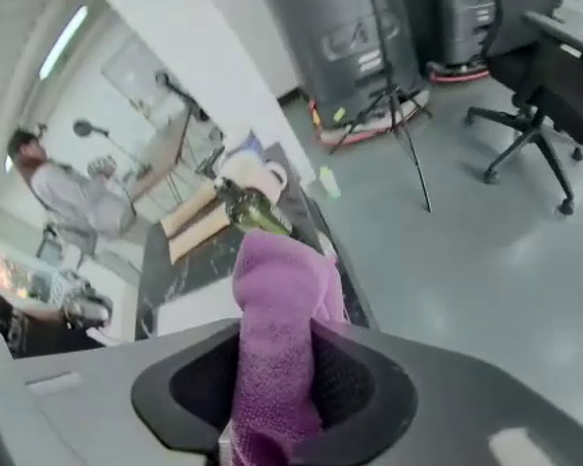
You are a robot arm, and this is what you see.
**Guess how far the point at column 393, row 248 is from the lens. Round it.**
78 cm

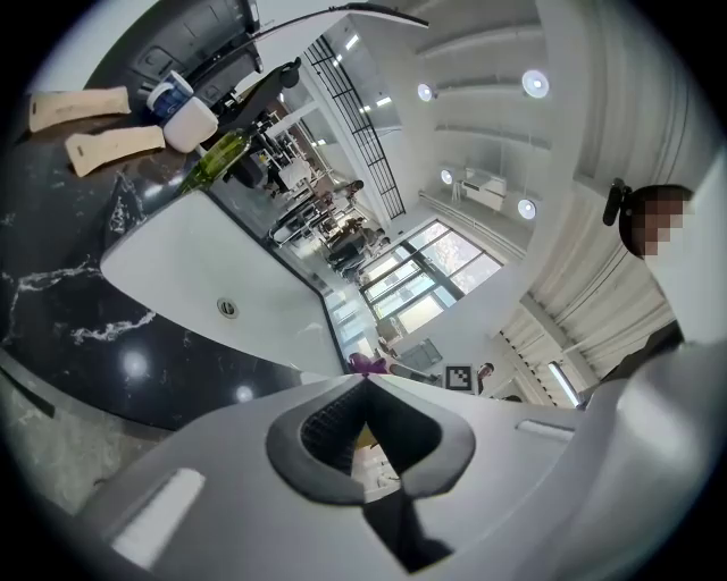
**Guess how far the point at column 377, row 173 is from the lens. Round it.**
500 cm

